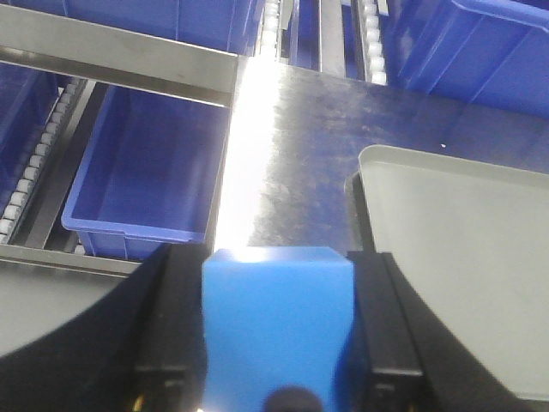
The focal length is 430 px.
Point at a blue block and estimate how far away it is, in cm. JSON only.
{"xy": [277, 304], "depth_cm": 9.4}
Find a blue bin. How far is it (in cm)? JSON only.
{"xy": [141, 193], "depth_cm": 100.8}
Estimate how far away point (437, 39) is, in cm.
49.6
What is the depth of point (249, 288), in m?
0.093
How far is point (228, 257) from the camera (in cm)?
9.8
